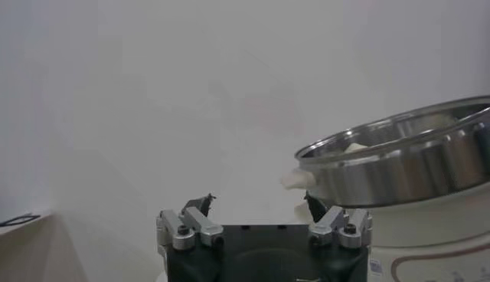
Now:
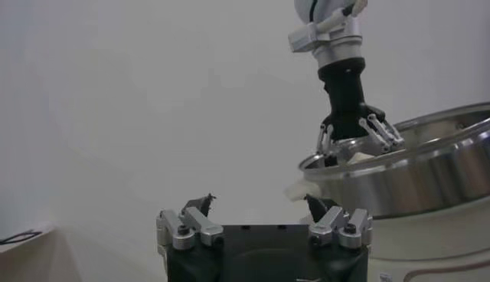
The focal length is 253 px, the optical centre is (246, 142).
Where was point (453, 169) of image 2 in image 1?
[444, 160]
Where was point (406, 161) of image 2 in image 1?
[399, 151]
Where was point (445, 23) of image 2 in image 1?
[446, 16]
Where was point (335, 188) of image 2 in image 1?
[330, 176]
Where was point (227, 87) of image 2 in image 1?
[225, 76]
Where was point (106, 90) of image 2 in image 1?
[104, 76]
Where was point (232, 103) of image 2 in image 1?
[230, 91]
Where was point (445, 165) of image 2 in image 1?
[436, 156]
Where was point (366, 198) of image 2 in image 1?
[359, 187]
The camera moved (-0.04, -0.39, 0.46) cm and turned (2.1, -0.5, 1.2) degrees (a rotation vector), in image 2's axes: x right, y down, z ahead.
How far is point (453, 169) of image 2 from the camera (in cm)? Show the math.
In image 1: (444, 160)
Lens distortion: small
With the camera's turn undone = (444, 160) rotated by (-2.1, 0.5, -1.2) degrees = (449, 165)
Shift in x = 449 - 453 = -4 px, too small to triangulate
Depth by eye: about 25.3 cm
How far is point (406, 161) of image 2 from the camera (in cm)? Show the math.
In image 1: (399, 151)
Lens distortion: small
With the camera's turn undone = (399, 151) rotated by (-2.1, 0.5, -1.2) degrees = (403, 157)
Shift in y = 157 - 161 = -4 px, too small to triangulate
Depth by eye: about 26.6 cm
